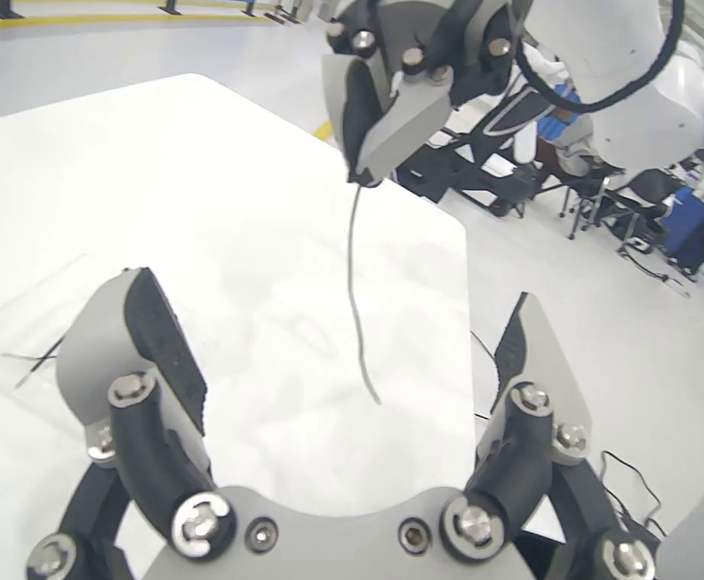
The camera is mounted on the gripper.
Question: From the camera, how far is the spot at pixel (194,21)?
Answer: Roughly 2.827 m from the viewpoint.

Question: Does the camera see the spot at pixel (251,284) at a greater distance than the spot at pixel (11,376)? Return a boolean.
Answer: True

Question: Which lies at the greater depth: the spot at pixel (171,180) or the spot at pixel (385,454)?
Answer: Looks like the spot at pixel (171,180).

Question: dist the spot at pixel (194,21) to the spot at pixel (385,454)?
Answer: About 3.693 m.

